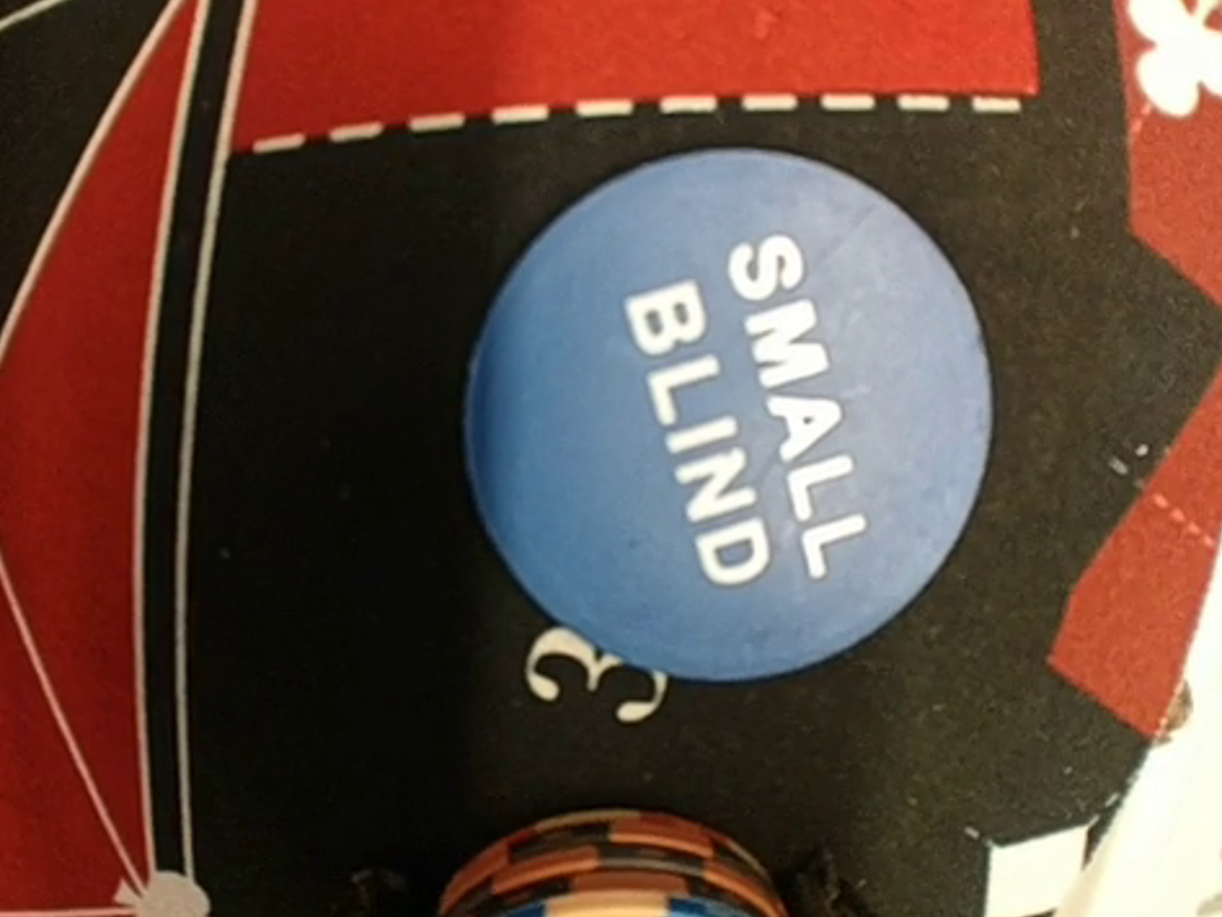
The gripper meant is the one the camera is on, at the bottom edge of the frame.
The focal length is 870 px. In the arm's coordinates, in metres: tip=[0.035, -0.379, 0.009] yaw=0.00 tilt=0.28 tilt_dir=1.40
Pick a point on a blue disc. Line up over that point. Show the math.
Blue disc: pixel (732, 399)
Spot straight below the gripper: (601, 913)
Error right in the image ≈ 0.011 m
Error up in the image ≈ 0.060 m
Image right, in the arm's axes = (cos(yaw), sin(yaw)) = (cos(0.00), sin(0.00)) = (1.000, 0.000)
Image up, in the arm's axes = (-sin(yaw), cos(yaw)) = (0.000, 1.000)
Move = error right × image right + error up × image up = 0.011 × (1.000, 0.000) + 0.060 × (0.000, 1.000) = (0.011, 0.060) m
New position = tip + move = (0.035, -0.379) + (0.011, 0.060) = (0.046, -0.319) m
Distance to move = √(0.011² + 0.060²) = 0.061 m
Lined up to begin with (within 0.02 m)? 0.061 ≥ 0.02, so no
